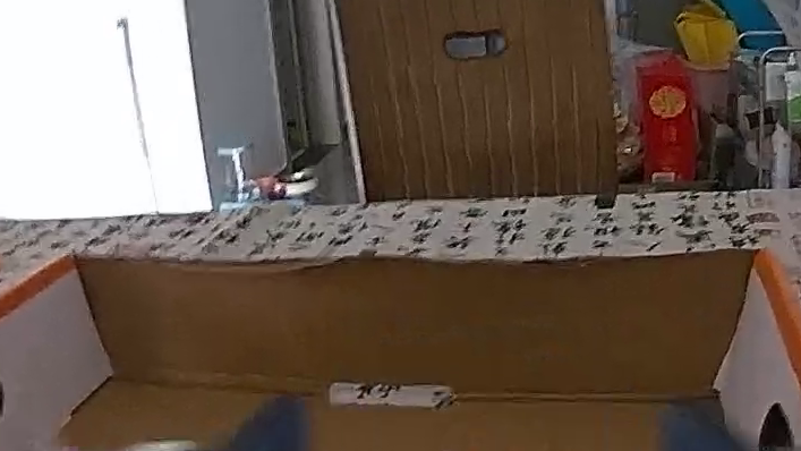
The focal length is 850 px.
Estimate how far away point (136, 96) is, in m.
2.748
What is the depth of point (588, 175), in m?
1.221
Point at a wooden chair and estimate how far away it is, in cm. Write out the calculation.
Pixel: (476, 82)
Opposite edges: (349, 92), (611, 76)
Size in pixels = √((611 − 349)² + (92 − 76)²) = 262 px
True size ≈ 37.1 cm
Distance = focal length × true size ÷ size in pixels = 850 × 37.1 ÷ 262 = 120.4 cm
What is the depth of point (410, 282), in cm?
35.8
